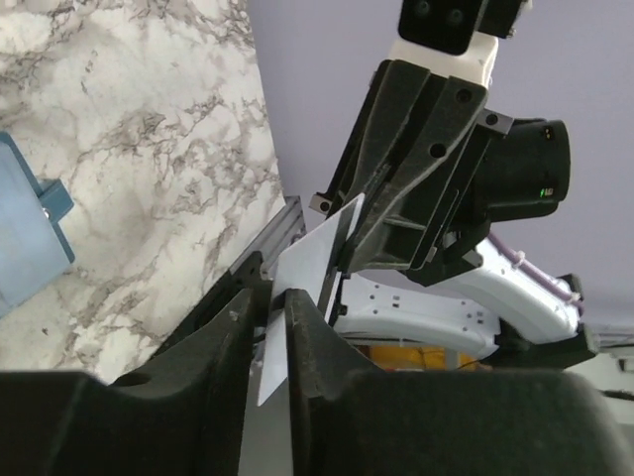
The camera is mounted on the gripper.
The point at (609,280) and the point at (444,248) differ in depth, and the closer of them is the point at (444,248).
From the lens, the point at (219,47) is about 56.9 cm away.
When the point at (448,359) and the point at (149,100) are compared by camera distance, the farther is the point at (448,359).
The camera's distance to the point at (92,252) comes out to 34.3 cm.
